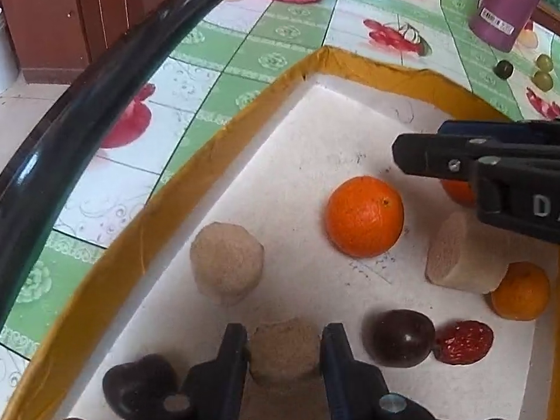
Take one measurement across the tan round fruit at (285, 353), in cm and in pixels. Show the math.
Real size ~ 2.1 cm
Edge pixels: (284, 321), (286, 386)
Size in pixels = sqrt((286 - 284)**2 + (386 - 321)**2) = 65 px
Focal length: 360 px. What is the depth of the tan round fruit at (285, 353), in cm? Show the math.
Depth = focal length * real size / size in pixels = 360 * 2.1 / 65 = 11.6 cm
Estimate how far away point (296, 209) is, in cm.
17.0
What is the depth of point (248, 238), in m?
0.14
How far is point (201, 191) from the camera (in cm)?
14.6
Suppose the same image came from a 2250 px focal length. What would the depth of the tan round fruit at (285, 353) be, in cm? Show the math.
Depth = focal length * real size / size in pixels = 2250 * 2.1 / 65 = 72.7 cm
